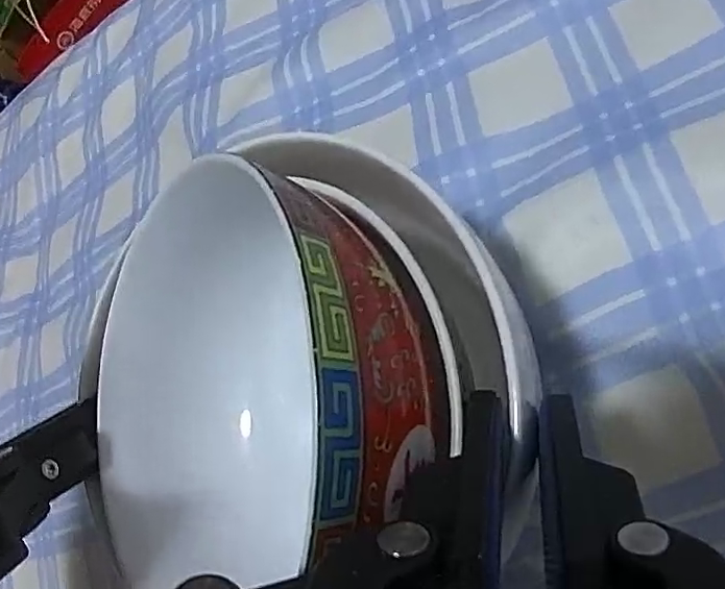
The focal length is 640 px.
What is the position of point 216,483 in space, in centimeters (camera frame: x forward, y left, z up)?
(17.6, 4.3, -5.3)

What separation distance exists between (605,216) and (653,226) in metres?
0.013

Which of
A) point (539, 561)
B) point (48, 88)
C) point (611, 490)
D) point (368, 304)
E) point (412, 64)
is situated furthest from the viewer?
point (48, 88)

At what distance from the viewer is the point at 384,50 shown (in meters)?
0.213

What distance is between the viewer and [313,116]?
0.738 ft

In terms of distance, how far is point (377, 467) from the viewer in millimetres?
115

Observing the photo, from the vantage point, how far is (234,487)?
0.175 metres

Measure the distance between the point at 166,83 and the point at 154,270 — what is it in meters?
0.159

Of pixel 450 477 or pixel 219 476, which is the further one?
pixel 219 476

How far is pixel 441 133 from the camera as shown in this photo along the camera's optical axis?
0.193 meters

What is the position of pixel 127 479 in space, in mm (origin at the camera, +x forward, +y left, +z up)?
(173, 70, -53)

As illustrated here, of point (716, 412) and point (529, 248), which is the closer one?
point (716, 412)

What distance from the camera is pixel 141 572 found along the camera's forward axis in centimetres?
16.2

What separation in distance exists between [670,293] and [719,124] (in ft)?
0.156

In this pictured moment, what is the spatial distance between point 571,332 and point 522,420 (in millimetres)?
42

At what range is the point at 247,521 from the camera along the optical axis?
0.170 m

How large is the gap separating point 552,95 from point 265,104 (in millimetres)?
111

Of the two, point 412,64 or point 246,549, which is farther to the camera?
point 412,64

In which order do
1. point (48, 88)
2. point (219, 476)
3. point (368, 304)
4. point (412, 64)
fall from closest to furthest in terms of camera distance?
1. point (368, 304)
2. point (219, 476)
3. point (412, 64)
4. point (48, 88)

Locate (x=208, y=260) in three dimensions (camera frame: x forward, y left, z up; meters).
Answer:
(0.171, 0.042, 0.009)

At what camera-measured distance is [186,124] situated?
0.889 feet

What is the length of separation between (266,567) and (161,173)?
0.179 metres

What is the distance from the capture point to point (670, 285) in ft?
0.464
